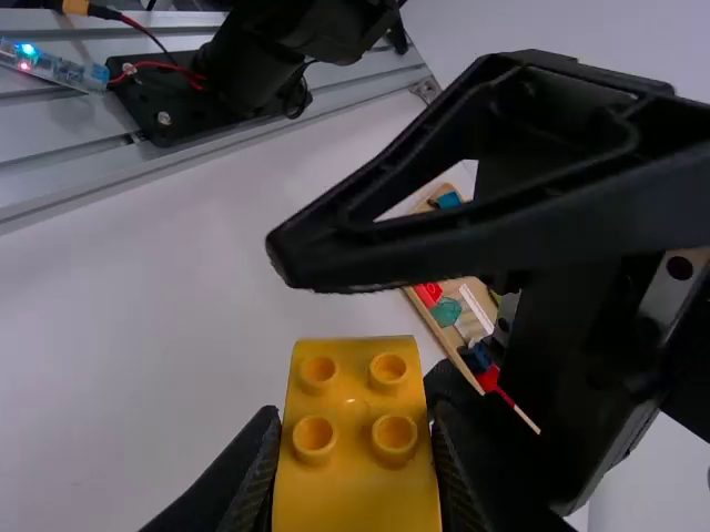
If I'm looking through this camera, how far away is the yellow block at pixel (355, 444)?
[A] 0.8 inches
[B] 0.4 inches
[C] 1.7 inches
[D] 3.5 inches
[D] 3.5 inches

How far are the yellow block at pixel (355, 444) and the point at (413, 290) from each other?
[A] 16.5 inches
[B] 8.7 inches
[A] 16.5 inches

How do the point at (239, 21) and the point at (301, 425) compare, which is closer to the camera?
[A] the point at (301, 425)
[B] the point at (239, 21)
[A] the point at (301, 425)

